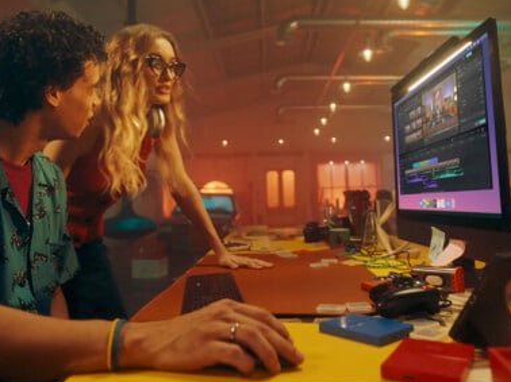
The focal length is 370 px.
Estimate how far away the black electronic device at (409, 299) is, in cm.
73.5
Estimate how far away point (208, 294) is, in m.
1.017
